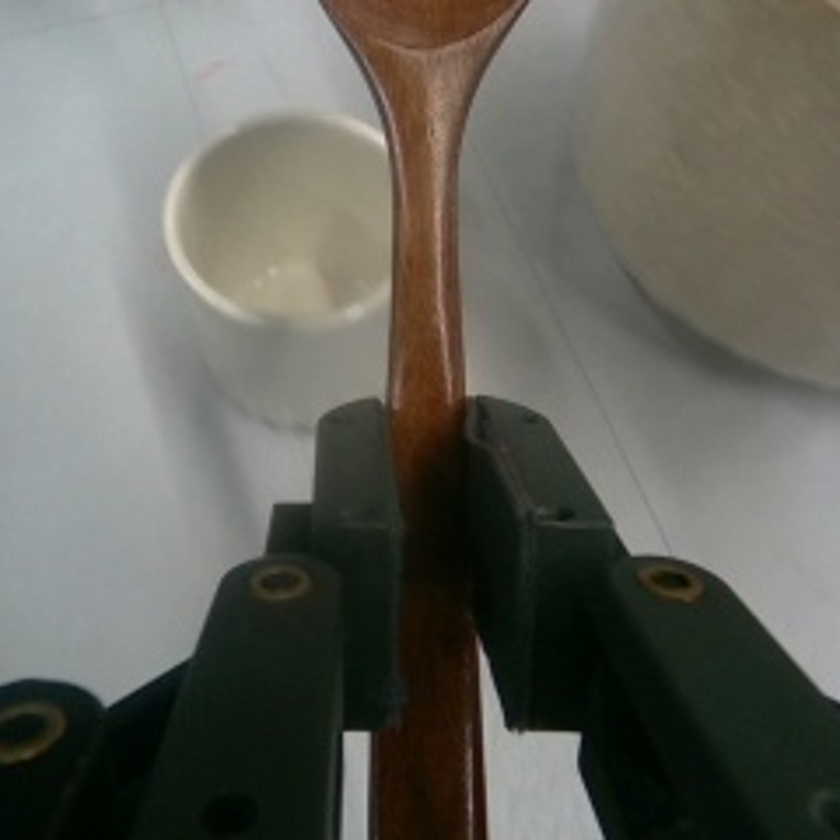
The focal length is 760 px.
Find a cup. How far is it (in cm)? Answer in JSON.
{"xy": [281, 194], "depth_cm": 21.0}
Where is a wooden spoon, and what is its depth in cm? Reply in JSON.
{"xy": [425, 43], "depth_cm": 10.3}
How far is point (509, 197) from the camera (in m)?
0.27
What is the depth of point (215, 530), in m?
0.22
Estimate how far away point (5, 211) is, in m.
0.26
